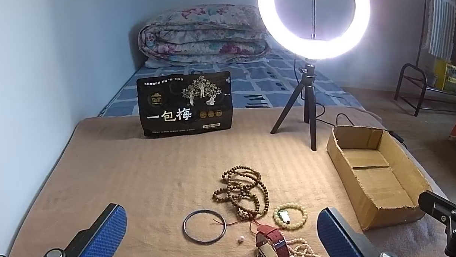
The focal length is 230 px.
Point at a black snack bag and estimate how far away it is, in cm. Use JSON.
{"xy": [187, 103], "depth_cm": 56.6}
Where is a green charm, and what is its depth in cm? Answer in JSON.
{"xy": [289, 215], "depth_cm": 37.4}
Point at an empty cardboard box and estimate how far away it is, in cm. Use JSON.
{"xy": [376, 174], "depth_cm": 43.3}
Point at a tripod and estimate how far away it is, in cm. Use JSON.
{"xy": [310, 92], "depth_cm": 51.4}
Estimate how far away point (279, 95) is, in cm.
84.4
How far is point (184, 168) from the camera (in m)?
0.487
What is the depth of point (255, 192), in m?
0.422
